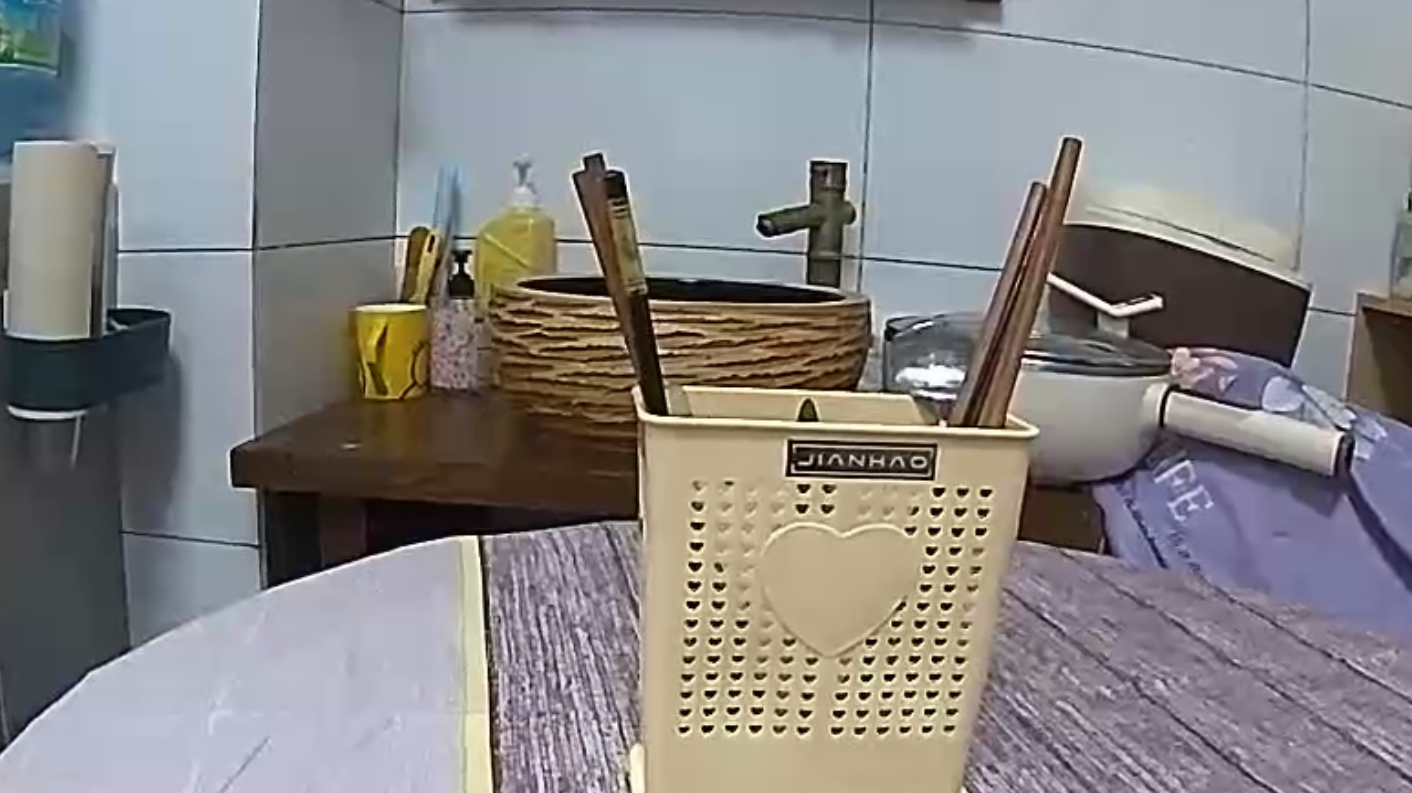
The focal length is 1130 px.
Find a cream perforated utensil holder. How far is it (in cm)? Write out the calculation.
Pixel: (822, 539)
Edges: (641, 602), (997, 613)
Span in the image = √((997 - 641)² + (613 - 602)²) = 356 px
True span ≈ 13.2 cm
Distance from the camera = focal length · true span / span in the image = 1130 · 13.2 / 356 = 41.9 cm
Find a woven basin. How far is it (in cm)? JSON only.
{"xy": [722, 333], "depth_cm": 97.0}
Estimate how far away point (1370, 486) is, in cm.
80.9
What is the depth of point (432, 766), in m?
0.450
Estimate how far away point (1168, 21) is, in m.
1.218
